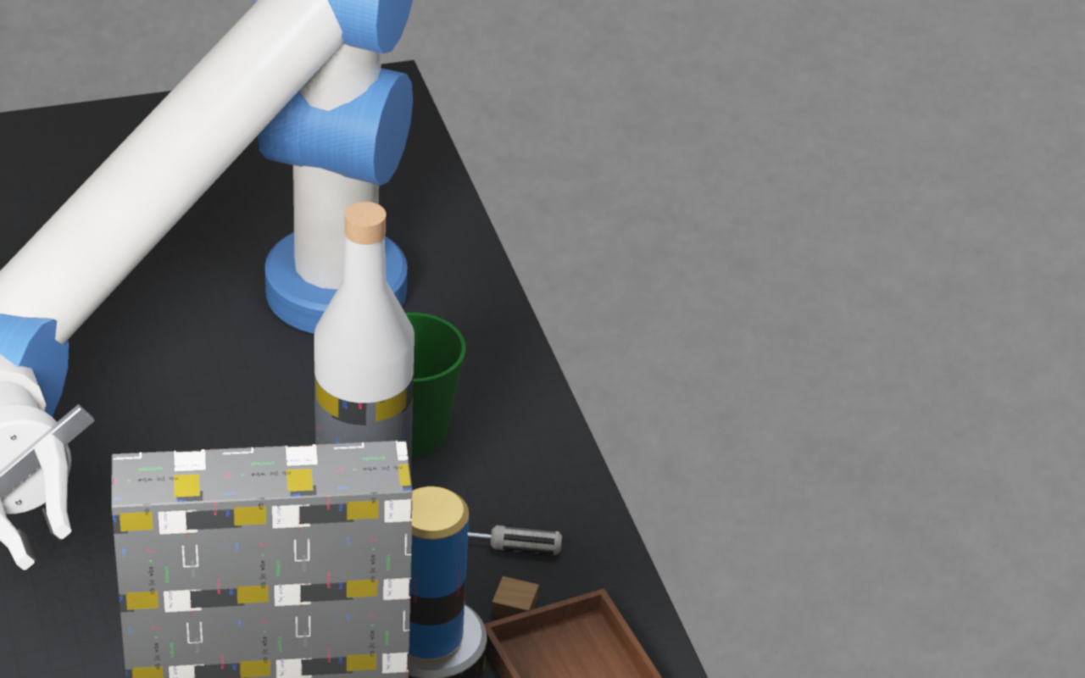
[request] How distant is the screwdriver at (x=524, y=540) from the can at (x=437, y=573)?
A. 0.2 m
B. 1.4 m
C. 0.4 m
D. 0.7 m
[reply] A
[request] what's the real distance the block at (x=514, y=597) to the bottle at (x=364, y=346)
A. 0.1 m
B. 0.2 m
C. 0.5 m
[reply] B
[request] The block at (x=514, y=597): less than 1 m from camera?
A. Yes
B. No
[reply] B
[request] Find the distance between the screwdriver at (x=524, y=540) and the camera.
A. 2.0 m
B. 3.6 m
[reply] A
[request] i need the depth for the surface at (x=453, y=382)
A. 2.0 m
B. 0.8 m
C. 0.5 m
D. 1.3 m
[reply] A
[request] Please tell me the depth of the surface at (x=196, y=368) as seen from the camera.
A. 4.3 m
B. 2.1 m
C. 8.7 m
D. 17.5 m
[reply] B
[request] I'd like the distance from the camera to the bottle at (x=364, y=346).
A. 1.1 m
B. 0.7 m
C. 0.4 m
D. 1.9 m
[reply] D
